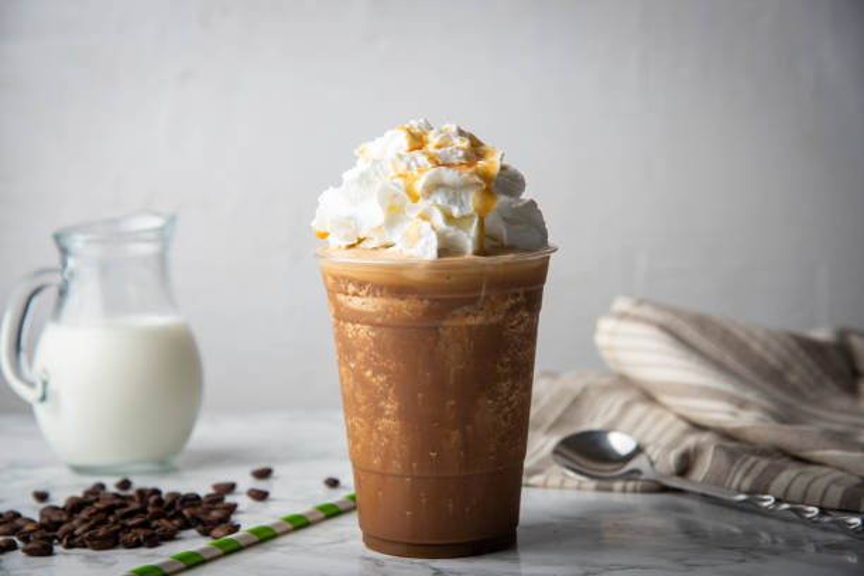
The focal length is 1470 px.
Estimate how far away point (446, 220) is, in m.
0.604
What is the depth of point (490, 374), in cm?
61.8
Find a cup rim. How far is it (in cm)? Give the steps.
Pixel: (442, 261)
Edges: (318, 259), (555, 250)
Apparent span = √((555 − 318)² + (259 − 250)²) = 237 px
True span ≈ 9.6 cm
Depth = focal length × true span / apparent span = 1470 × 9.6 / 237 = 59.5 cm
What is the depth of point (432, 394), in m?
0.613
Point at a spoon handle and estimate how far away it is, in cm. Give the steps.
Pixel: (774, 506)
Edges: (657, 479), (863, 527)
Apparent span = √((863 − 657)² + (527 − 479)²) = 212 px
True span ≈ 9.6 cm
Depth = focal length × true span / apparent span = 1470 × 9.6 / 212 = 66.6 cm
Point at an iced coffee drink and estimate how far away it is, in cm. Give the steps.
Pixel: (432, 338)
Edges: (424, 122), (441, 554)
Apparent span = √((441 − 424)² + (554 − 122)²) = 432 px
True span ≈ 18.1 cm
Depth = focal length × true span / apparent span = 1470 × 18.1 / 432 = 61.6 cm
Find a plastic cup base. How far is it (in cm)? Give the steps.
Pixel: (439, 547)
Edges: (366, 547), (514, 544)
Apparent span = √((514 − 366)² + (547 − 544)²) = 148 px
True span ≈ 6.4 cm
Depth = focal length × true span / apparent span = 1470 × 6.4 / 148 = 63.6 cm
